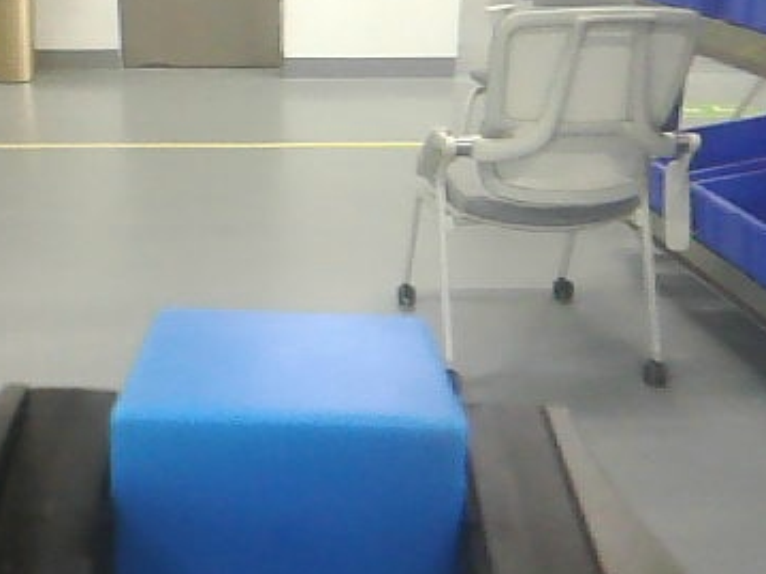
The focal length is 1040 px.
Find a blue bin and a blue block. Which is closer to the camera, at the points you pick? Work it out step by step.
Blue bin: pixel (745, 222), depth ≈ 226.6 cm
Blue block: pixel (286, 442), depth ≈ 9.2 cm
Comparison: 9.2 < 226.6
Closer: blue block
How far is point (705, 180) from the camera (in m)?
2.47
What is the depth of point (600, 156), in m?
2.22
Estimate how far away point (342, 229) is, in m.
3.26
